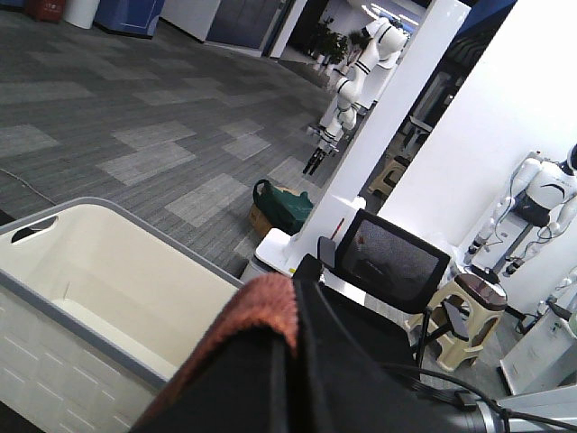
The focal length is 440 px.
The range from the camera to point column 518, row 42 is 3.34 meters.
The range from the camera to point column 534, row 88 is 3.40 meters.
The range from the camera to point column 476, row 311 is 2.89 meters.
